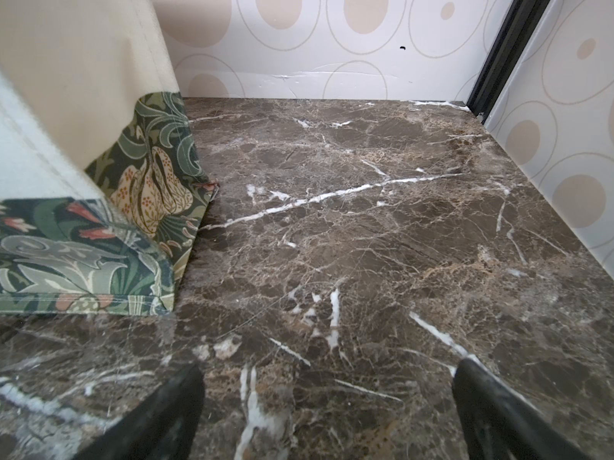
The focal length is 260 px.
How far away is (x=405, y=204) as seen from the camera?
0.795 feet

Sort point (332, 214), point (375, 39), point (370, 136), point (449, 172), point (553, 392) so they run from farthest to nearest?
point (375, 39), point (370, 136), point (449, 172), point (332, 214), point (553, 392)

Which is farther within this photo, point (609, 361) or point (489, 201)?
point (489, 201)

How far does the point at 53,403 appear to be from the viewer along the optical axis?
15.2 cm

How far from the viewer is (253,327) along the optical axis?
174 millimetres

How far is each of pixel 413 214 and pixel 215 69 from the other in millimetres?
338

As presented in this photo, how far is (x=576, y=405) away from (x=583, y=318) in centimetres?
6.3

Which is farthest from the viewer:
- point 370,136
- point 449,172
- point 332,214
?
point 370,136

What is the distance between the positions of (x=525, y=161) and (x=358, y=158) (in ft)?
0.824

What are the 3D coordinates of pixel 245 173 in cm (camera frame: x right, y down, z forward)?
(-6.1, -5.4, 27.0)

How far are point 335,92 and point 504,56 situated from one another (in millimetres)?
244

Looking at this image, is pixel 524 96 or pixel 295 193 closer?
pixel 295 193

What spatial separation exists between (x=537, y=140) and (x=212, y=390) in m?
0.440

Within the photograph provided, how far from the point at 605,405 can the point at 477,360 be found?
0.247 feet

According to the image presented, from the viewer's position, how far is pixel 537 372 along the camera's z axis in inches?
6.02

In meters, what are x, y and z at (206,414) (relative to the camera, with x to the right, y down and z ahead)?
(-0.054, 0.094, 0.147)

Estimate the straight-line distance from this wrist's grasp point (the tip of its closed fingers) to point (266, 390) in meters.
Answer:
0.075

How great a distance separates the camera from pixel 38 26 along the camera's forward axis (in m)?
0.108

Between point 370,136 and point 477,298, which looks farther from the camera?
point 370,136

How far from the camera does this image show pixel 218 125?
0.323 m

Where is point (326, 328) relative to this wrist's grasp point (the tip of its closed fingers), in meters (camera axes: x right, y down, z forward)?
(0.005, 0.011, 0.078)

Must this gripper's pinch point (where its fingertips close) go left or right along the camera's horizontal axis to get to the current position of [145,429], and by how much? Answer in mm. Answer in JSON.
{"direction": "left", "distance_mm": 51}

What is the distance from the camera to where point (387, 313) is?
0.178m

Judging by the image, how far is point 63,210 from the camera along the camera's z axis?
127mm

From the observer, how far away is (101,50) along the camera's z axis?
138 mm

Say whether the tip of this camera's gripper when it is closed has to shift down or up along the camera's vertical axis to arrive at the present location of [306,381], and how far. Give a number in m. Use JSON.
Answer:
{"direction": "down", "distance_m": 0.034}

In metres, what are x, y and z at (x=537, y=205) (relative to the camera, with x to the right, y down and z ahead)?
(0.233, -0.023, 0.241)
